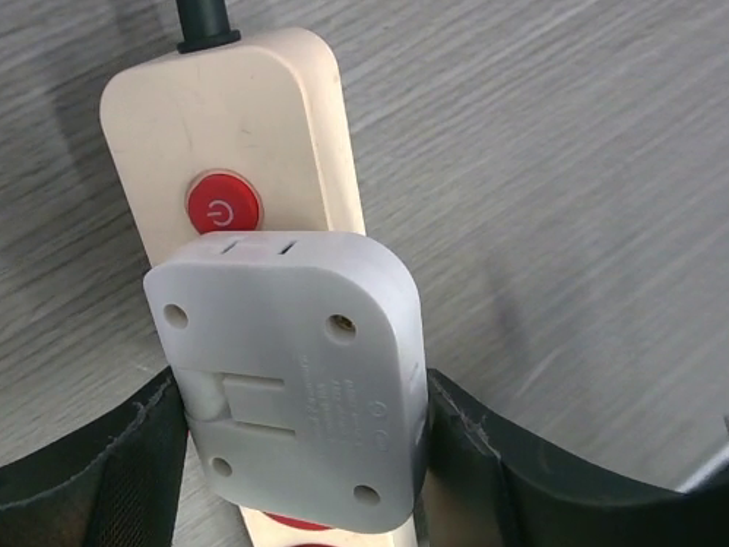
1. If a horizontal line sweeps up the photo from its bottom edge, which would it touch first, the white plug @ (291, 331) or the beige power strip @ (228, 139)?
the white plug
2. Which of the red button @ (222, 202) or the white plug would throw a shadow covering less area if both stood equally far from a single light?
the red button
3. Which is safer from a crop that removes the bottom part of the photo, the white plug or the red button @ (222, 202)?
the red button
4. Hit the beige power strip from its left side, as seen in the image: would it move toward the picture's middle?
yes
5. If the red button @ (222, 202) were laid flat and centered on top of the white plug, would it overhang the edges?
no
